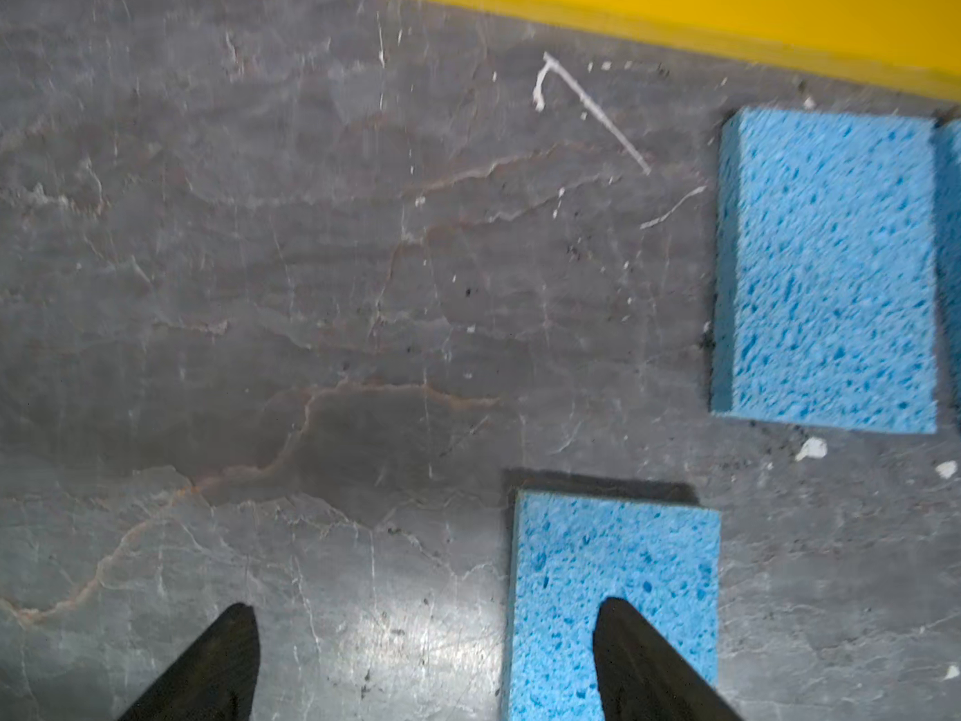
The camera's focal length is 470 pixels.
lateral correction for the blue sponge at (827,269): right
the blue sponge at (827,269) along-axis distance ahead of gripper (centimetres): 11.7
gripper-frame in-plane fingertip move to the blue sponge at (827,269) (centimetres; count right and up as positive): [15.9, 3.9]
